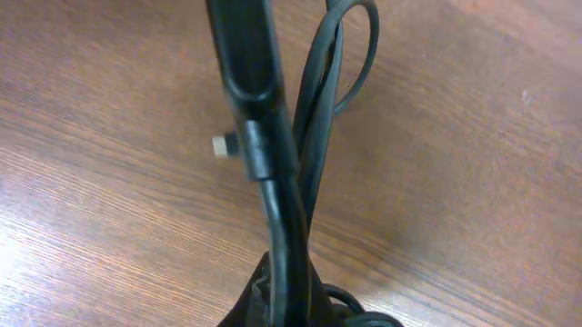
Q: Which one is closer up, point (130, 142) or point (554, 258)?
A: point (130, 142)
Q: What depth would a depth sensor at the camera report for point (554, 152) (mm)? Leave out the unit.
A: 292
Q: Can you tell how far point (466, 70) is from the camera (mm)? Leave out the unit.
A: 282
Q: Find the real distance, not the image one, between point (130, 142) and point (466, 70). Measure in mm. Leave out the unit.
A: 313
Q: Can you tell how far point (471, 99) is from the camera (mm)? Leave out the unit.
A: 282
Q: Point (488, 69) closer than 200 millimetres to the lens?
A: Nope.
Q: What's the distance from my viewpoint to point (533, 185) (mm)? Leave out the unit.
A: 288
